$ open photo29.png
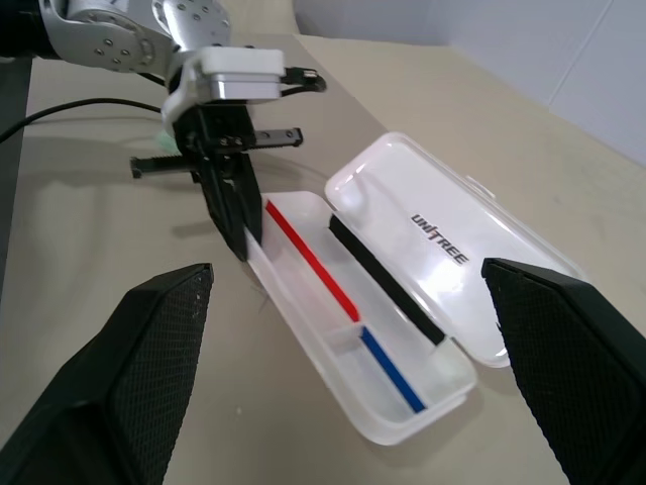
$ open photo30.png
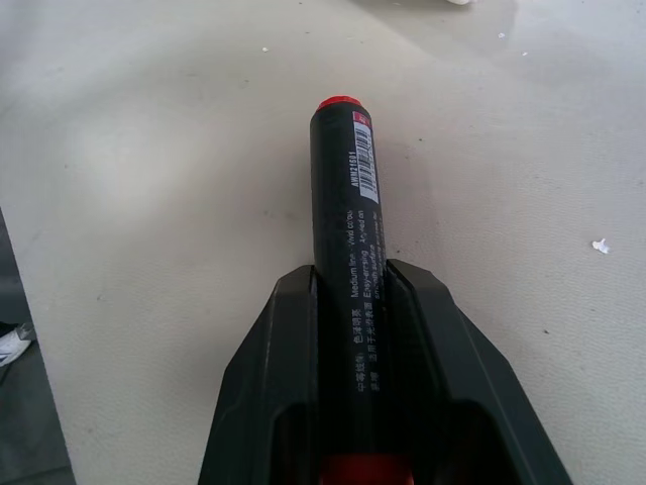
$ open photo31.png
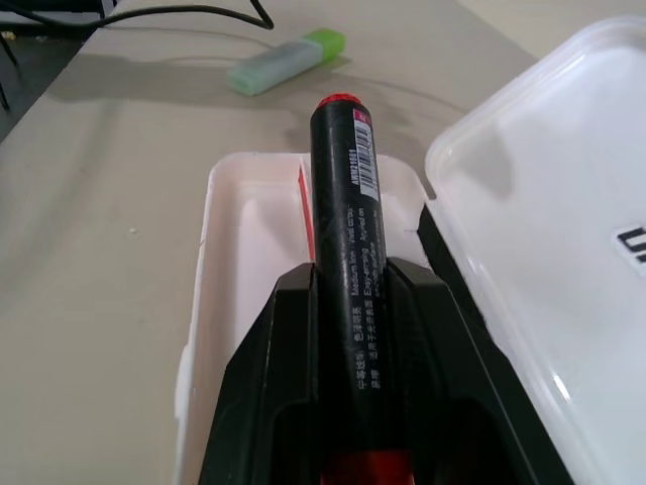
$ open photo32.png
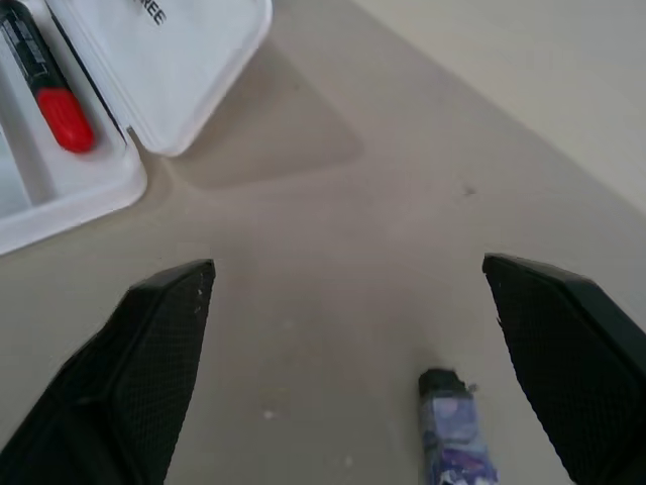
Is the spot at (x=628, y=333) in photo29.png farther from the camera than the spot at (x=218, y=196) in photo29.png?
No.
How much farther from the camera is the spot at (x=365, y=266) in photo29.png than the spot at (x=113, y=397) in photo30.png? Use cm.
19.6 centimeters.
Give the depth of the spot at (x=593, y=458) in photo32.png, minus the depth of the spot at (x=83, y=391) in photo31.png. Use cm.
-5.2 centimeters.
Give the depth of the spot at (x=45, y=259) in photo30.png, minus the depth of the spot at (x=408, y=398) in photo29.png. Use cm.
-10.8 centimeters.
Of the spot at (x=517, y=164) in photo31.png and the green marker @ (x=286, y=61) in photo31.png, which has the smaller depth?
The spot at (x=517, y=164) in photo31.png.
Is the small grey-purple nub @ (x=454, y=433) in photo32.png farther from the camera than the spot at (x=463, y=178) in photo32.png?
No.
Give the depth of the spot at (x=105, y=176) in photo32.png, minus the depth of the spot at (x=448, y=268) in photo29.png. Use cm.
-7.2 centimeters.
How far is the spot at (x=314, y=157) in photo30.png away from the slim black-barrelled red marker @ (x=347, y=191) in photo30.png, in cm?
Roughly 1.6 centimeters.
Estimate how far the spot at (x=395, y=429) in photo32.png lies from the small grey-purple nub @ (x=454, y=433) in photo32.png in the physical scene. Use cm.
Roughly 2.1 centimeters.
